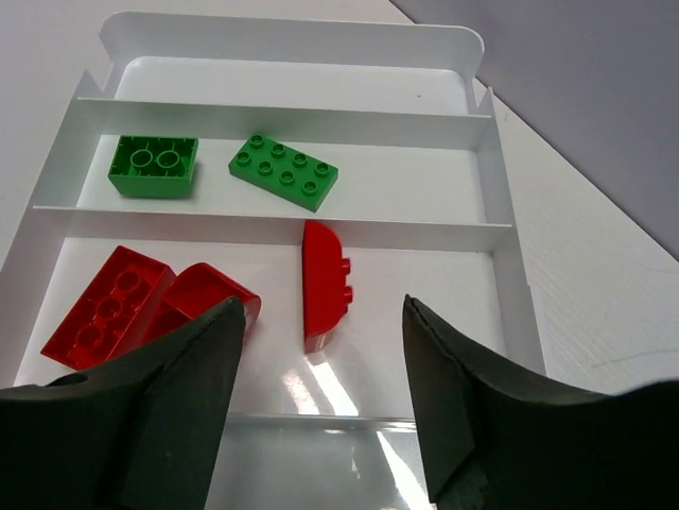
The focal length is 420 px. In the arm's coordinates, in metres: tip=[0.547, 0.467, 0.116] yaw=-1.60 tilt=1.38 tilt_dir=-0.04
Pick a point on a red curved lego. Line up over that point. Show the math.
Red curved lego: pixel (329, 296)
Spot straight below the gripper: (319, 365)
Offset right in the image ≈ 0.004 m
Offset up in the image ≈ 0.025 m
Image right, in the arm's axes = (cos(yaw), sin(yaw)) = (cos(-1.60), sin(-1.60)) = (-0.029, -1.000)
Image up, in the arm's axes = (-sin(yaw), cos(yaw)) = (1.000, -0.029)
Move = offset right × image right + offset up × image up = 0.004 × (-0.029, -1.000) + 0.025 × (1.000, -0.029) = (0.025, -0.005) m
Goal = tip + move = (0.547, 0.467) + (0.025, -0.005) = (0.572, 0.462) m
Distance to move = √(0.025² + (-0.005)²) = 0.025 m
Lined up to begin with (within 0.02 m)? 0.025 ≥ 0.02, so no
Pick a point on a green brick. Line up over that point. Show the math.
Green brick: pixel (267, 164)
Spot straight below the gripper: (319, 365)
Offset right in the image ≈ -0.037 m
Offset up in the image ≈ 0.124 m
Image right, in the arm's axes = (cos(yaw), sin(yaw)) = (cos(-1.60), sin(-1.60)) = (-0.029, -1.000)
Image up, in the arm's axes = (-sin(yaw), cos(yaw)) = (1.000, -0.029)
Move = offset right × image right + offset up × image up = -0.037 × (-0.029, -1.000) + 0.124 × (1.000, -0.029) = (0.125, 0.033) m
Goal = tip + move = (0.547, 0.467) + (0.125, 0.033) = (0.672, 0.500) m
Distance to move = √(0.125² + 0.033²) = 0.129 m
Lined up to begin with (within 0.02 m)? 0.129 ≥ 0.02, so no
